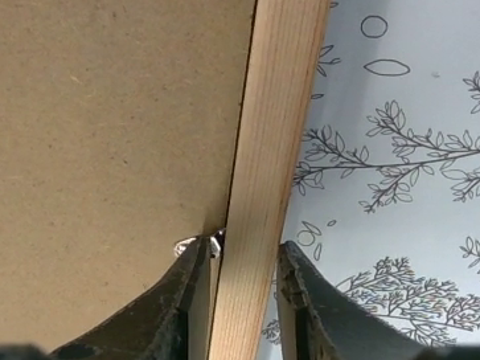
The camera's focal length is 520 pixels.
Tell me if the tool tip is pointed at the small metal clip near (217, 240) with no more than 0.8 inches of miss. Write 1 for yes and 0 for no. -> 1
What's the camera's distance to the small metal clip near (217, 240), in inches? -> 6.2 inches
